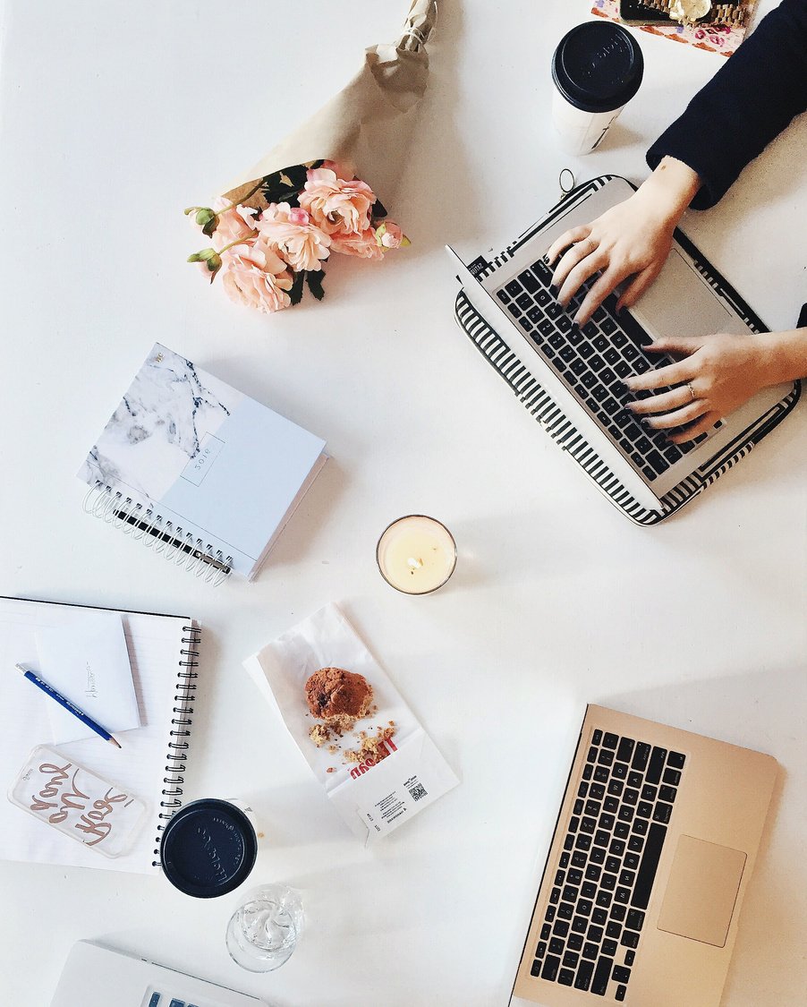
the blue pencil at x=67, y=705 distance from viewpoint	4.3 feet
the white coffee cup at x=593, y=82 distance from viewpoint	4.0 feet
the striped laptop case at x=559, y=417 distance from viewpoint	4.2 feet
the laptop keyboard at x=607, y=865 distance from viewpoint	4.1 feet
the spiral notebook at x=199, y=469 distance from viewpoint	4.3 feet
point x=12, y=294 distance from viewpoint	4.4 feet
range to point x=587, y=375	4.1 feet
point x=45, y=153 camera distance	4.4 feet
